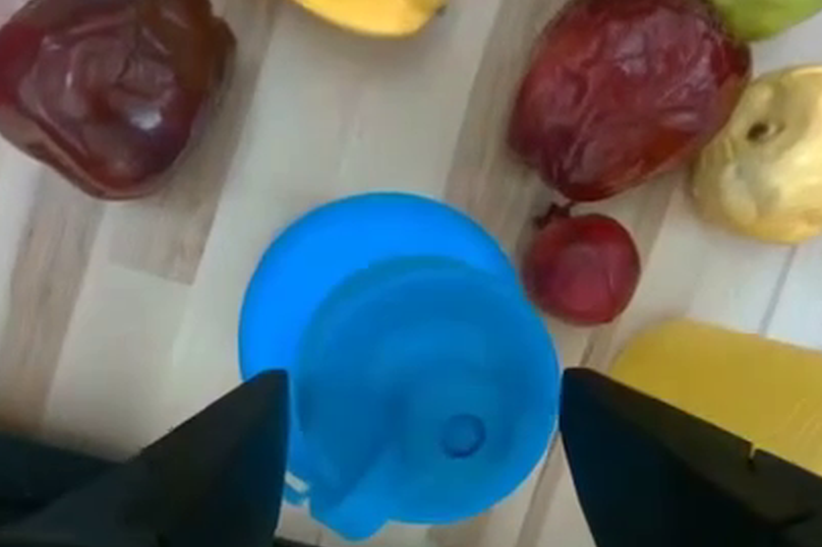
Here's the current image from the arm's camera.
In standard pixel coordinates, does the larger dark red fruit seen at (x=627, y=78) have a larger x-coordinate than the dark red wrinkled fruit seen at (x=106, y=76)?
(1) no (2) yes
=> (2) yes
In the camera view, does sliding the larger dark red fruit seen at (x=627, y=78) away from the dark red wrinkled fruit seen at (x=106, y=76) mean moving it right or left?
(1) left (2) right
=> (2) right
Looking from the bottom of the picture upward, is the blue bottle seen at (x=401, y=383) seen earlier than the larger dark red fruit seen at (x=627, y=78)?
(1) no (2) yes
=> (2) yes
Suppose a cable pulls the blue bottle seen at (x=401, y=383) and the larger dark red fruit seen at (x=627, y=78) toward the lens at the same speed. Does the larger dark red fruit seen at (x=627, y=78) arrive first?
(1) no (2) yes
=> (1) no
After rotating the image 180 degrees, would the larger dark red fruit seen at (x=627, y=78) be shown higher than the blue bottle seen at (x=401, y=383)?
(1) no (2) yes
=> (1) no
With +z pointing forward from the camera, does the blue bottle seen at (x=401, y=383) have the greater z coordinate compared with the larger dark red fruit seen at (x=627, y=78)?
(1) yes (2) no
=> (2) no
